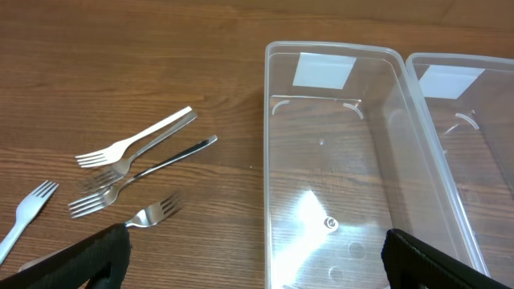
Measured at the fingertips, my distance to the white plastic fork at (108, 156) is 33 centimeters.
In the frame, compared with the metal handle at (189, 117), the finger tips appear lower.
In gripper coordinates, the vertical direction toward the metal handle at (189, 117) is down.
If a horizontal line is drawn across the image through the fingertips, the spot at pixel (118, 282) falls below it.
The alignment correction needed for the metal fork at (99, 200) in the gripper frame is 20 centimeters to the left and 13 centimeters down.
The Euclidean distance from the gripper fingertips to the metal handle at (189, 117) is 33 centimeters.
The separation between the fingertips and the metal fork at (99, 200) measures 30 centimeters.
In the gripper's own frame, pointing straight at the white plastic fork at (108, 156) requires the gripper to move down.
